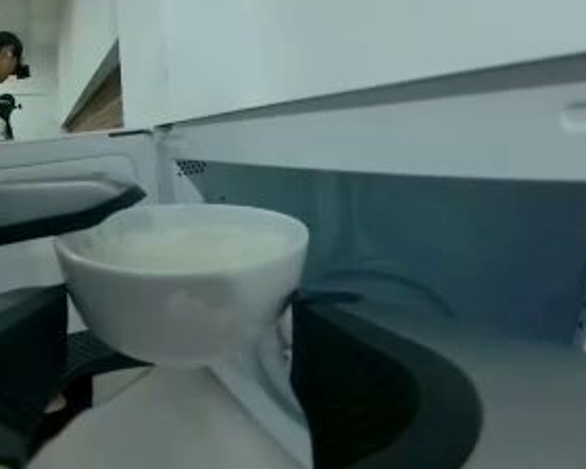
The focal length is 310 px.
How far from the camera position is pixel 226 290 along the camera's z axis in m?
0.092

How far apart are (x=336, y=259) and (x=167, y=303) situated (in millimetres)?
375

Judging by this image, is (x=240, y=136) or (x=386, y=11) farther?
(x=386, y=11)

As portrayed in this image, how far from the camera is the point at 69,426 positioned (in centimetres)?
22.4

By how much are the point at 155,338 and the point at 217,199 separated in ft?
0.748

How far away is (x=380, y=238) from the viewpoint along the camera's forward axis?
1.434 ft

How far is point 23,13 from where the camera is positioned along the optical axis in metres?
2.265

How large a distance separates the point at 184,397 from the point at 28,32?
5171 millimetres

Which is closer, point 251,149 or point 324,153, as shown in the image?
point 324,153

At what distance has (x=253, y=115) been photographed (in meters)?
0.161

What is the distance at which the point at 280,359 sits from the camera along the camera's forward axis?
0.897ft

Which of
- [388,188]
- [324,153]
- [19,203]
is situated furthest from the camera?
[388,188]

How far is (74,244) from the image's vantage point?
100 mm

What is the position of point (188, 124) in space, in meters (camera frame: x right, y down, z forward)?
(-0.075, -0.081, 0.216)

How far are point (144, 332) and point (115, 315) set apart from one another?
1.0cm

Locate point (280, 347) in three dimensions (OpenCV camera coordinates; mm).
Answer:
(-8, 98, 288)

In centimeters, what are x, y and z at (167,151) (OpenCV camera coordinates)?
(-10.8, -7.1, 25.6)

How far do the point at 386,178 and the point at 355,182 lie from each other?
0.046 meters

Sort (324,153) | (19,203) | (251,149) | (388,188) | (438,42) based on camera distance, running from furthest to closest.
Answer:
(388,188) > (438,42) > (251,149) > (324,153) > (19,203)

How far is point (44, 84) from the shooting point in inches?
131.72

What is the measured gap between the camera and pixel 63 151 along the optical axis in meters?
0.204

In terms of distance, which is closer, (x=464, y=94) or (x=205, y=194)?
(x=464, y=94)
